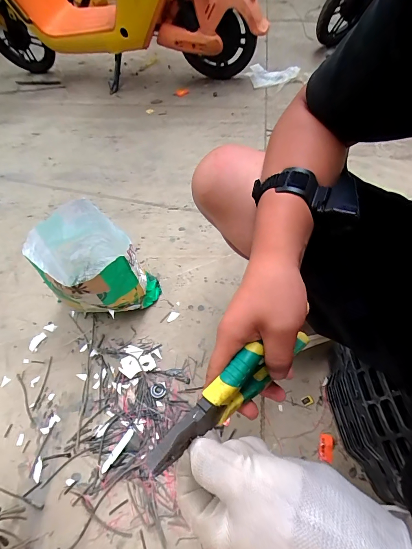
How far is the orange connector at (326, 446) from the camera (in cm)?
62.5
